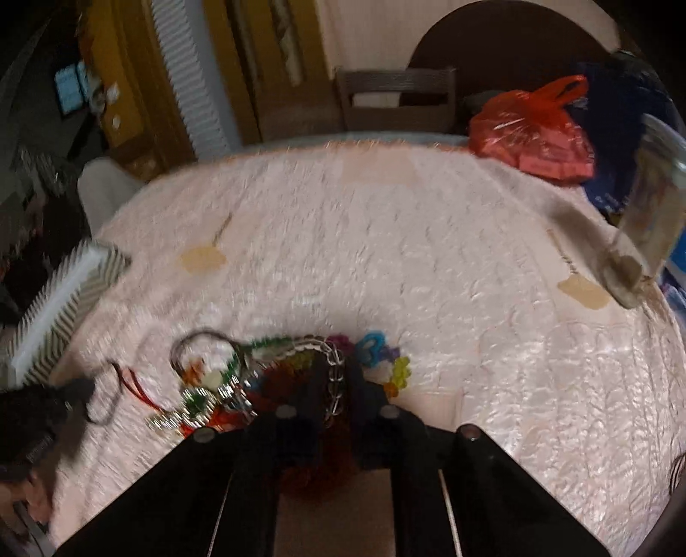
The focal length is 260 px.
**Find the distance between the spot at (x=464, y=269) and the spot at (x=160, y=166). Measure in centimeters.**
136.4

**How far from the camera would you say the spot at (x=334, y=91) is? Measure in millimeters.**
710

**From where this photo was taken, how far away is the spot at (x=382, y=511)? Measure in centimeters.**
9.4

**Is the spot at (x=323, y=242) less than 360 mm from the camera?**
Yes

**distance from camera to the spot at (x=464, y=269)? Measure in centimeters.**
19.0

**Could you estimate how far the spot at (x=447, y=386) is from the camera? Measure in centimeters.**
13.4

